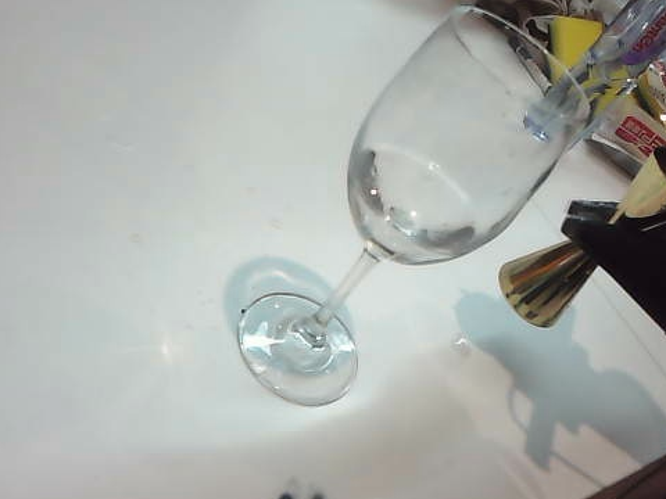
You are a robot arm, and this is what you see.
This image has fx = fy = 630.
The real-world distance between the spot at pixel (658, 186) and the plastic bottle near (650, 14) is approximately 13.9 in.
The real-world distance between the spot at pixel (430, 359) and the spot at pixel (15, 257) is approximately 9.7 in.
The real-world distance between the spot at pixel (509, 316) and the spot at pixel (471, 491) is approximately 6.5 in.
